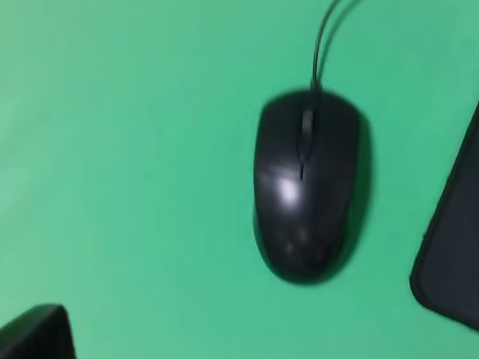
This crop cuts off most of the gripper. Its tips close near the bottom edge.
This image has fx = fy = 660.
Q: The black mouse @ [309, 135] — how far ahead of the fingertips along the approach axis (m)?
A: Approximately 0.236 m.
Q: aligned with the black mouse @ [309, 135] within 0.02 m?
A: No.
